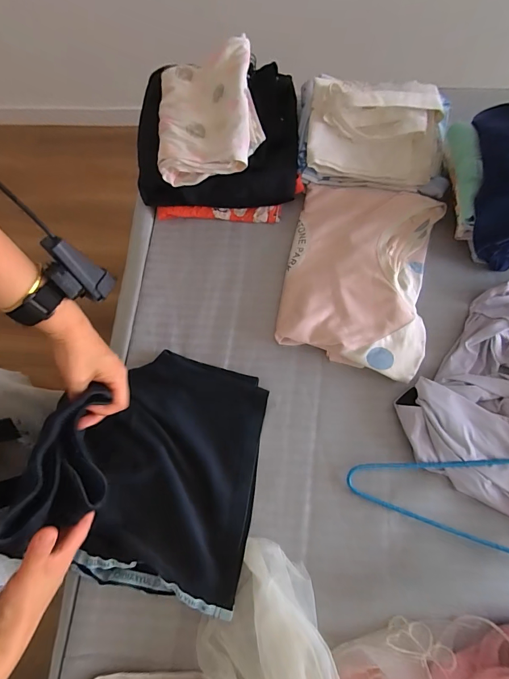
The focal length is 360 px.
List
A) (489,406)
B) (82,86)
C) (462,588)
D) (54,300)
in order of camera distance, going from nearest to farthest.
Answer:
(54,300)
(462,588)
(489,406)
(82,86)

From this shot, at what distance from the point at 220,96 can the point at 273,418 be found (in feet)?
1.67

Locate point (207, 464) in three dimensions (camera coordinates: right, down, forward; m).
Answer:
(-0.064, 0.170, 0.486)

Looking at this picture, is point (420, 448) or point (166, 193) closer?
point (420, 448)

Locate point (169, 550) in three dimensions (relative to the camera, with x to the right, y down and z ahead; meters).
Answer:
(-0.105, 0.259, 0.438)

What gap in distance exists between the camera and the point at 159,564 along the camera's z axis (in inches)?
16.71

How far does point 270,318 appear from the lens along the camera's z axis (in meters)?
0.56

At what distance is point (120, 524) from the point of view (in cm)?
45.3

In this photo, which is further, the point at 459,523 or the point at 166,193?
the point at 166,193

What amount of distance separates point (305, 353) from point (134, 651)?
17.06 inches

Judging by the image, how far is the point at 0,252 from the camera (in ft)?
1.02

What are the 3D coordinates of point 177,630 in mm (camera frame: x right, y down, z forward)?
(-94, 354, 434)

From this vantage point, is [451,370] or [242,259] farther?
[242,259]

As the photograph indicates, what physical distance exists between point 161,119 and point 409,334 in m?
0.52

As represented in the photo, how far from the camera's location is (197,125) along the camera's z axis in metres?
0.56

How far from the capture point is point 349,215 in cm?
57.5

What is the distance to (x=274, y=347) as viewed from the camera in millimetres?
538

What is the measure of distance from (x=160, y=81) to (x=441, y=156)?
49.6 cm

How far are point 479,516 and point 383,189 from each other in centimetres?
49.2

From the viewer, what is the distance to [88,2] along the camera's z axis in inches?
23.39

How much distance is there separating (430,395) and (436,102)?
0.46m

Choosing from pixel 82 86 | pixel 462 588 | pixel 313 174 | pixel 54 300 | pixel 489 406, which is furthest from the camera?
pixel 82 86

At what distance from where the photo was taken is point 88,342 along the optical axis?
0.38m
